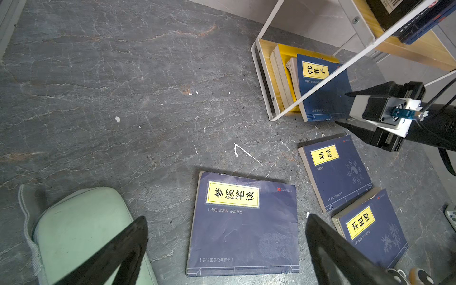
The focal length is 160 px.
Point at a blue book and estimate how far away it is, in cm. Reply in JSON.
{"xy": [366, 223], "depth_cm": 34.2}
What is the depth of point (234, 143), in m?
0.31
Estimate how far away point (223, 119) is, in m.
0.32
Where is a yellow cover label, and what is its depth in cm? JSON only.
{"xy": [224, 193], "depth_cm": 25.9}
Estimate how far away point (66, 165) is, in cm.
21.2
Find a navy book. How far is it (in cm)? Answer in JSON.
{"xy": [244, 228], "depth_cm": 25.5}
